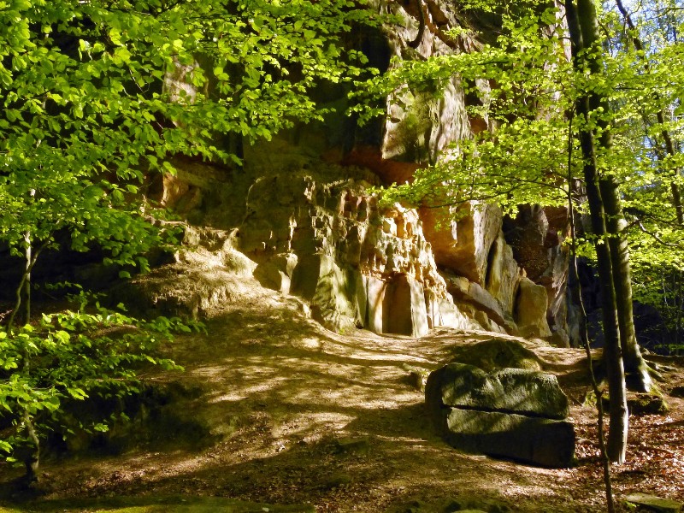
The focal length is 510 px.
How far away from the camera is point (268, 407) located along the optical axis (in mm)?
9156

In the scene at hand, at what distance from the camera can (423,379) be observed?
11.1m

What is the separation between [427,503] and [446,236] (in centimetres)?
1622

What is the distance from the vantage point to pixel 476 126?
77.7ft

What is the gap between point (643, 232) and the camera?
968cm

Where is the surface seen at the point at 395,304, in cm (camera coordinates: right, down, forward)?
(184, 166, 1748)

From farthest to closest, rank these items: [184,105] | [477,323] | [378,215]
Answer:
[477,323], [378,215], [184,105]

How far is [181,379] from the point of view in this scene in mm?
9711

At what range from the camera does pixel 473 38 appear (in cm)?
2523

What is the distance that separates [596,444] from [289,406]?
5.28 meters

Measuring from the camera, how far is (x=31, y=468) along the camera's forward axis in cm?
717

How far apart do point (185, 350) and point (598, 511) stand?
8.32 metres

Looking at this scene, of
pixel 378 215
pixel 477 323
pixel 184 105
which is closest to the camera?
pixel 184 105

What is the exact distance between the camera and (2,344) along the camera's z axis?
387 centimetres

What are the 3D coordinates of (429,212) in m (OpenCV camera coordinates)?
(3.57, -1.80, 20.70)

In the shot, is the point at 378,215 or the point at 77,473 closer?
the point at 77,473

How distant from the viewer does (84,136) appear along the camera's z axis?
5266 millimetres

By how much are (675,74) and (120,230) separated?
8490mm

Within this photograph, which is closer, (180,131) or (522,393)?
(180,131)

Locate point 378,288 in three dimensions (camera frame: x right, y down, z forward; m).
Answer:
(1.22, 1.08, 17.06)

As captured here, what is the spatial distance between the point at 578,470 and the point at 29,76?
28.0 feet

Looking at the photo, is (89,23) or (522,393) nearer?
(522,393)

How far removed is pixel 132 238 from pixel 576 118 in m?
6.76
